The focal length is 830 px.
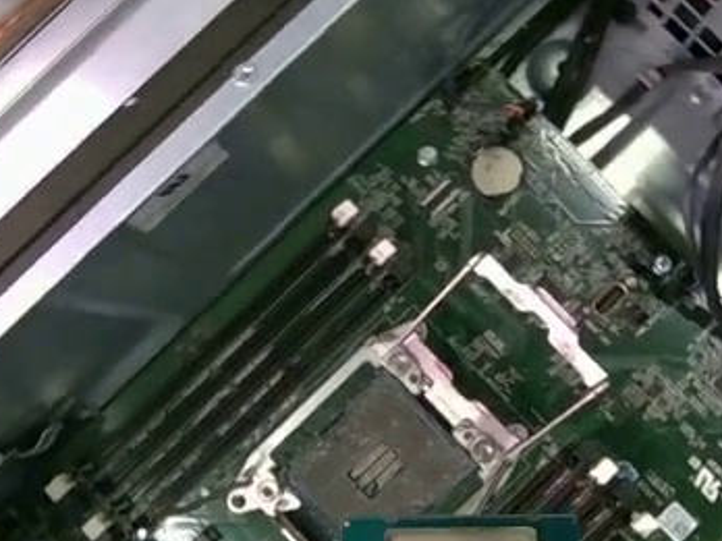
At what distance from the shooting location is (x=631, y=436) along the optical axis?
30.9 cm

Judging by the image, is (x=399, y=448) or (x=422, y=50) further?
(x=399, y=448)

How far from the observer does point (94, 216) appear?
17.9 cm

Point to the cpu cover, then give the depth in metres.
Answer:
[546, 314], 0.316 metres

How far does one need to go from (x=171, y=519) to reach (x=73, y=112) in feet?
0.571

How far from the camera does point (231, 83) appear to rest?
0.180 m

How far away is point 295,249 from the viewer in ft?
1.068

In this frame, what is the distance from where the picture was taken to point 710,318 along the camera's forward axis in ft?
1.022

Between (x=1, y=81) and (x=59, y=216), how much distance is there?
215 millimetres

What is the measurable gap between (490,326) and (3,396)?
17.2 cm

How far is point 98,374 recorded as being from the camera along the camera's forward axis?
31.0 centimetres

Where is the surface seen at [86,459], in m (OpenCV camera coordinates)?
(-0.106, 0.073, 0.321)

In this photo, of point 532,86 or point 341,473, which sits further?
point 532,86

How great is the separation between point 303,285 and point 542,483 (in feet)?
0.389

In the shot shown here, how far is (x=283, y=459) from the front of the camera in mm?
316

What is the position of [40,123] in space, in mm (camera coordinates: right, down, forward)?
(-135, -62, 359)

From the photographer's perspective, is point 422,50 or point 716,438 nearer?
point 422,50

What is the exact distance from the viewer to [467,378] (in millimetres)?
316
